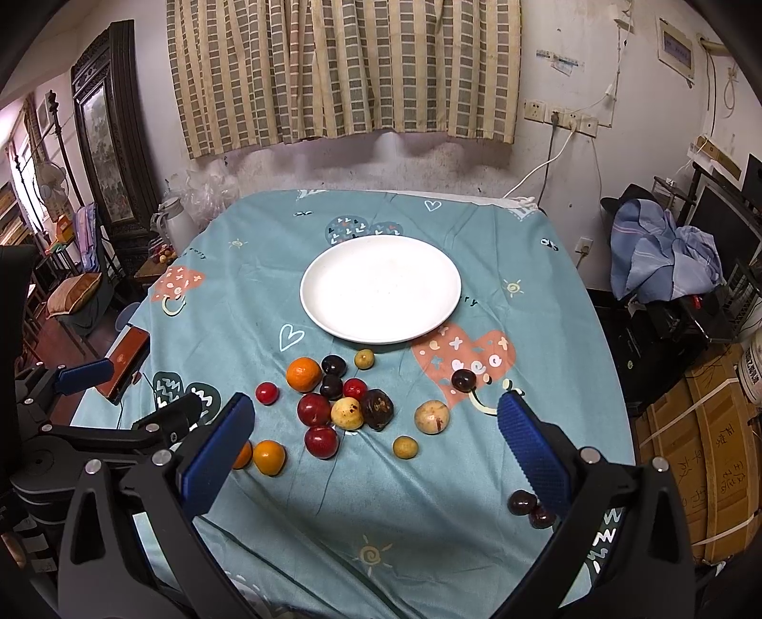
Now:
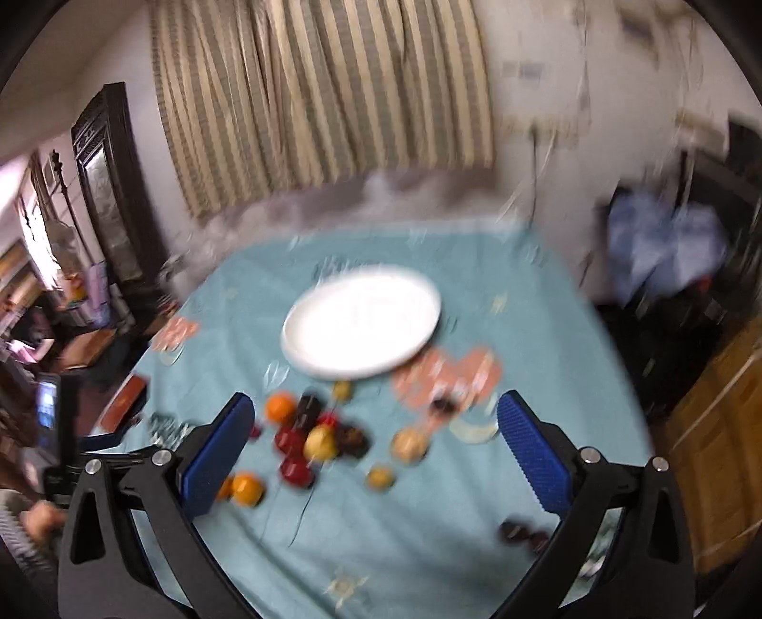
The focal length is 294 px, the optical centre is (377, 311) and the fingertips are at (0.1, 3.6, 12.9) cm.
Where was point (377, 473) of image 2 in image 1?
[402, 443]
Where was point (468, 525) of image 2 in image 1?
[484, 494]
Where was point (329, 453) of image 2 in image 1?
[356, 421]
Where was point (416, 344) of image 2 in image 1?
[437, 319]
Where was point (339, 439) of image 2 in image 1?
[364, 408]
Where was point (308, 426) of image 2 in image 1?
[331, 392]
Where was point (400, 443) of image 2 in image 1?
[423, 415]
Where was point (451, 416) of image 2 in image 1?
[469, 393]
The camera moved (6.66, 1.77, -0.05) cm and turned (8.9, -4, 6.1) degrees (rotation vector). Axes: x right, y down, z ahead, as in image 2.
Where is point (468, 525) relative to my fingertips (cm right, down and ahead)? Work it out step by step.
In image 1: (484, 494)
Lens distortion: too large to triangulate
Depth by eye ~ 21.4 cm
Right of the camera ~ 8.7 cm
Down from the camera ~ 20.4 cm
From the fingertips = (right, down, depth) - fingertips = (8.7, 20.4, 21.4) - (0.1, 3.6, 12.9) = (8.6, 16.8, 8.5) cm
Between the fingers? no
